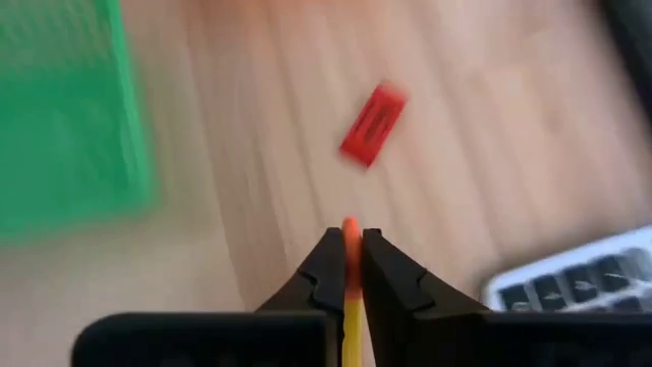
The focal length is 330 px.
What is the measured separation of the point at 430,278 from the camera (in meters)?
0.071

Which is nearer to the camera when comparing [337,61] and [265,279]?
[265,279]

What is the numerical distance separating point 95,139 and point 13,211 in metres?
0.054

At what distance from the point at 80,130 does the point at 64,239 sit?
6.0 cm

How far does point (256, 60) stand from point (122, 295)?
6.05 inches

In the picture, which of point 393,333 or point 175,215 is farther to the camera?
point 175,215

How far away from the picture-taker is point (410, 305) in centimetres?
6.1

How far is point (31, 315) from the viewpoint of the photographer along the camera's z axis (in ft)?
0.529

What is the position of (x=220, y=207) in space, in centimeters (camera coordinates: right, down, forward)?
(-5.9, 1.3, 18.5)

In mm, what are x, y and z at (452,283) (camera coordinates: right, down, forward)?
(74, 57, 191)

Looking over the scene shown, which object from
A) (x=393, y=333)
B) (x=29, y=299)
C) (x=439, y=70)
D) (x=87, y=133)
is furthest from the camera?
(x=439, y=70)

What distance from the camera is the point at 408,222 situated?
0.644ft

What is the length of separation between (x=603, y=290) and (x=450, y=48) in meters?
0.173

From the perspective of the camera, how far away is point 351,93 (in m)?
0.211

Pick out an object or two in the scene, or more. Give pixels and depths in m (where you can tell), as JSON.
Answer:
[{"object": "yellow pencil", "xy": [350, 316]}, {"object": "red eraser", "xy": [372, 124], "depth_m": 0.204}]

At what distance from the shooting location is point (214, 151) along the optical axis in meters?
0.192

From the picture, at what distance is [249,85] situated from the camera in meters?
0.204

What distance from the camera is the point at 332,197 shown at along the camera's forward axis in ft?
0.638
